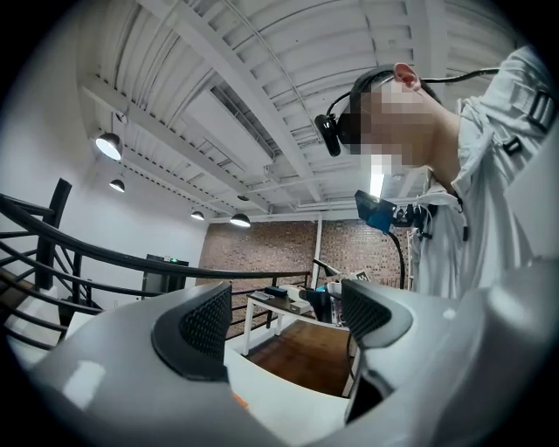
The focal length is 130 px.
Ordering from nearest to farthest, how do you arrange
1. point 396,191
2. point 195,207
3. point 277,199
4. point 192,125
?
point 192,125, point 396,191, point 277,199, point 195,207

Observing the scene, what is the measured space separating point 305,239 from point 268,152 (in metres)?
2.409

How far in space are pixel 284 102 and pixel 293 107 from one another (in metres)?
0.131

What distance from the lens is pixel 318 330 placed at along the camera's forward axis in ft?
6.038

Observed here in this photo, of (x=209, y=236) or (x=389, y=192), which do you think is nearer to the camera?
(x=389, y=192)

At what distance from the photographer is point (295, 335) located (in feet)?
5.358

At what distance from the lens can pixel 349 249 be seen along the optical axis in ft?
9.549

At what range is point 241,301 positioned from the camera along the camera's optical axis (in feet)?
11.612

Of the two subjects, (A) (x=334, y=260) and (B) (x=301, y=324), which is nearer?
(B) (x=301, y=324)

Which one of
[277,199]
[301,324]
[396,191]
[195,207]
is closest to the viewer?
[301,324]

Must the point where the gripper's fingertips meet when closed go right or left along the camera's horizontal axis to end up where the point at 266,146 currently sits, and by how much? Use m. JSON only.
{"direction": "left", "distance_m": 0.230}

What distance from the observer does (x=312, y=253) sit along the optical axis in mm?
3345

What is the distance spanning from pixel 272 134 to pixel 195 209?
189.00 inches

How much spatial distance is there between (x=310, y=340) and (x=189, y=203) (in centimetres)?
582.4

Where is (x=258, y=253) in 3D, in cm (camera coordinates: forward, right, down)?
(405.8, -68.8, 97.7)

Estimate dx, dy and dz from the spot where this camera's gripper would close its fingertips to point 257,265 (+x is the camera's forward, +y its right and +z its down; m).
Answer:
(3.843, -0.741, 1.293)

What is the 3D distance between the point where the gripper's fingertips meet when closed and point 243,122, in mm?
2023

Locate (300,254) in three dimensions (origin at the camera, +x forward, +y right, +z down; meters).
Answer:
(3.475, 0.542, 0.860)

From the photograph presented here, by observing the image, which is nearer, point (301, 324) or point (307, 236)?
point (301, 324)

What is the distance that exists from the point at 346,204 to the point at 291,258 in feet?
6.665

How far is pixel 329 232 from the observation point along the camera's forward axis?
322.9 cm

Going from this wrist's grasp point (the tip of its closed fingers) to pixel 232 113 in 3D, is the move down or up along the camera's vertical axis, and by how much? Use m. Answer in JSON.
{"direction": "up", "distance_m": 1.440}

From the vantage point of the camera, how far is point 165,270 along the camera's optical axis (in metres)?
0.713

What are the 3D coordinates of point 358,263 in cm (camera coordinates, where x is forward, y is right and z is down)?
(273.9, 180.8, 94.5)

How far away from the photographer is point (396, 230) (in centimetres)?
264.5

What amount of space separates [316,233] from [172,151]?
4.046 metres

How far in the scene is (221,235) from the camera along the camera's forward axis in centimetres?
502.6
